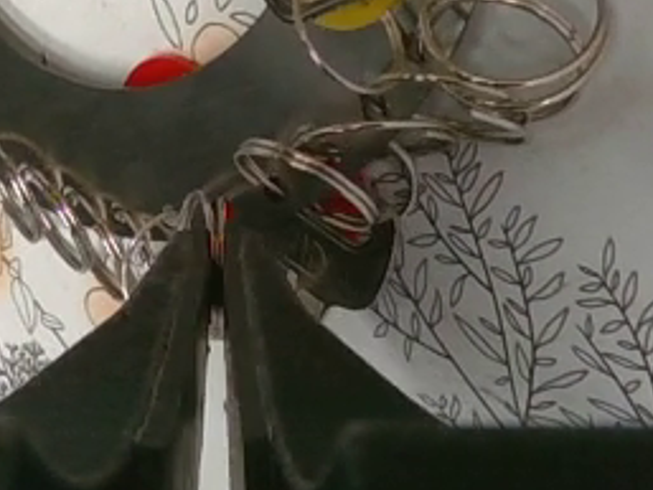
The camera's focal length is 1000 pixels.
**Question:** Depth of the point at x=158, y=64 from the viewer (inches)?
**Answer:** Close to 6.5 inches.

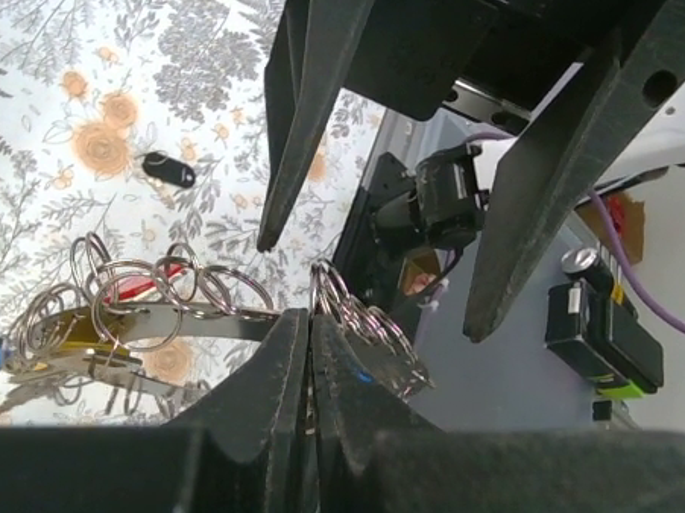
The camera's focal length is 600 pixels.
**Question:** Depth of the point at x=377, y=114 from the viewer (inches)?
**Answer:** Close to 28.2 inches.

